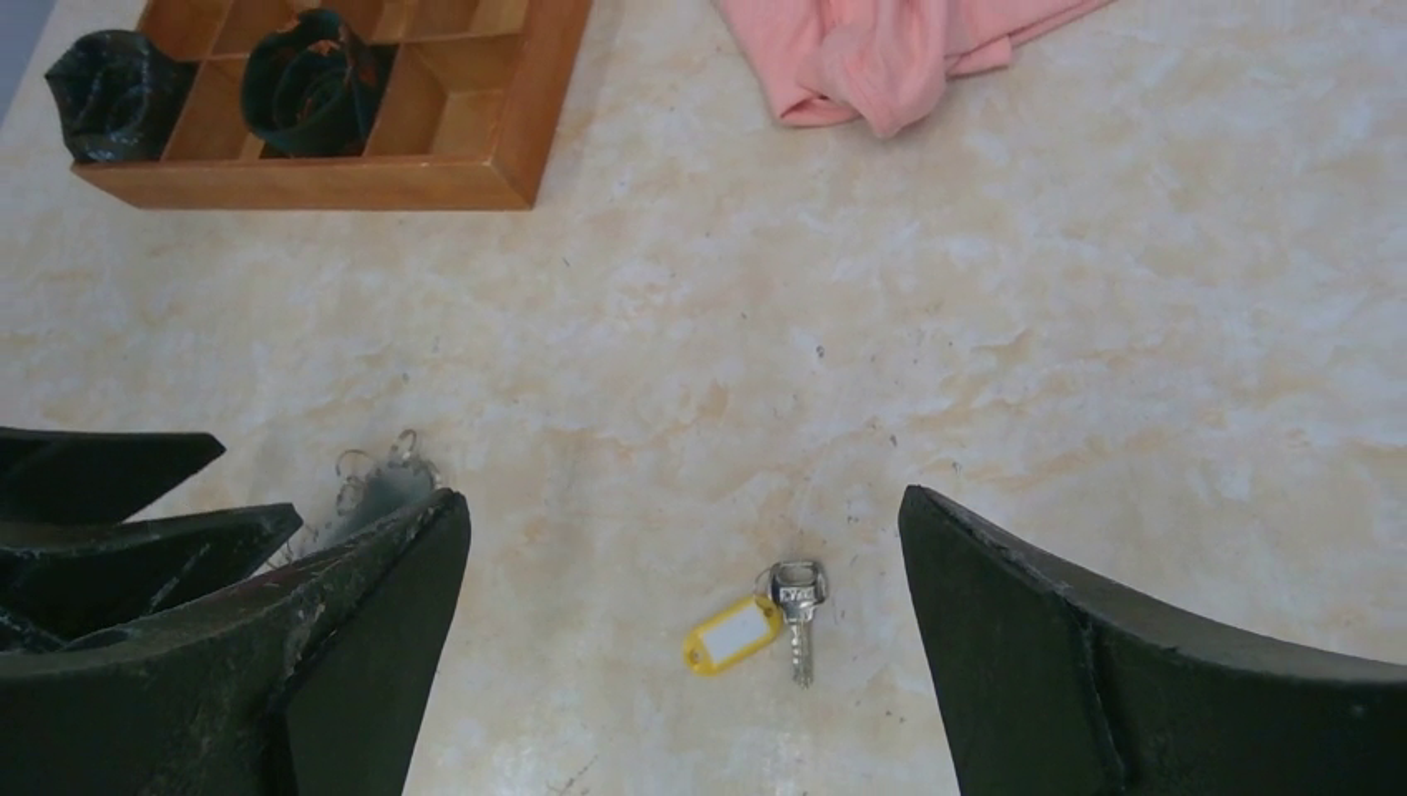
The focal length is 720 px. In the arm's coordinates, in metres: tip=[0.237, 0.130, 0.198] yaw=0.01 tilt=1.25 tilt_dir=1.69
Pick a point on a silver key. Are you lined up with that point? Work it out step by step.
Silver key: at (798, 576)
Spot straight below the gripper: (815, 596)
Gap right in the picture ≈ -0.007 m
Gap up in the picture ≈ 0.009 m
Picture right, in the arm's axes = (cos(yaw), sin(yaw)) = (cos(0.01), sin(0.01)) = (1.000, 0.010)
Picture up, in the arm's axes = (-sin(yaw), cos(yaw)) = (-0.010, 1.000)
Move = gap right · picture right + gap up · picture up = -0.007 · (1.000, 0.010) + 0.009 · (-0.010, 1.000) = (-0.007, 0.009) m
Target = tip + move = (0.237, 0.130) + (-0.007, 0.009) = (0.230, 0.139) m
Distance to move = √((-0.007)² + 0.009²) = 0.011 m
Lined up (within 0.02 m)? 0.011 < 0.02, so yes
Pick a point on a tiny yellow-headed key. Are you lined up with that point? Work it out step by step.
Tiny yellow-headed key: at (740, 630)
Spot straight below the gripper: (815, 596)
Gap right in the picture ≈ -0.034 m
Gap up in the picture ≈ -0.014 m
Picture right, in the arm's axes = (cos(yaw), sin(yaw)) = (cos(0.01), sin(0.01)) = (1.000, 0.010)
Picture up, in the arm's axes = (-sin(yaw), cos(yaw)) = (-0.010, 1.000)
Move = gap right · picture right + gap up · picture up = -0.034 · (1.000, 0.010) + (-0.014) · (-0.010, 1.000) = (-0.034, -0.014) m
Target = tip + move = (0.237, 0.130) + (-0.034, -0.014) = (0.203, 0.116) m
Distance to move = √((-0.034)² + (-0.014)²) = 0.037 m
Lined up (within 0.02 m)? 0.037 ≥ 0.02, so no
